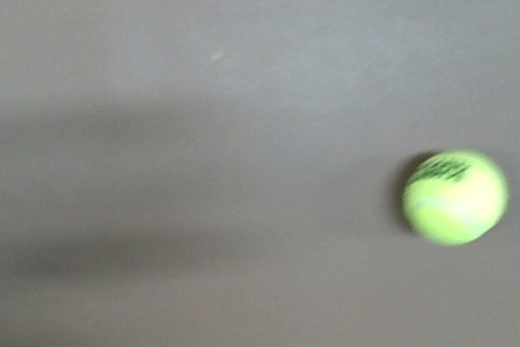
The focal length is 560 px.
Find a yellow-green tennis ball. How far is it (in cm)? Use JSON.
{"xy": [454, 200], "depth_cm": 38.6}
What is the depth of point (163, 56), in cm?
40.8
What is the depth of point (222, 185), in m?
0.430
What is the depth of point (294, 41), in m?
0.411
